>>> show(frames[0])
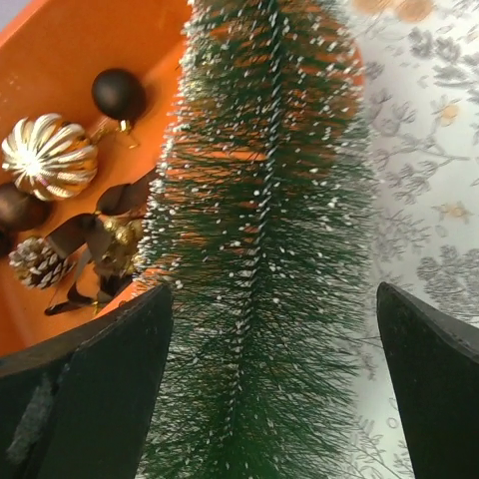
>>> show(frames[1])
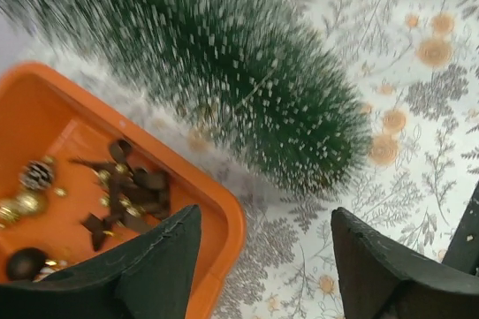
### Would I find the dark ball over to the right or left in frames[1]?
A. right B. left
B

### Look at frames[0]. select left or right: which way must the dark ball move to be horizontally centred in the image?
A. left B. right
B

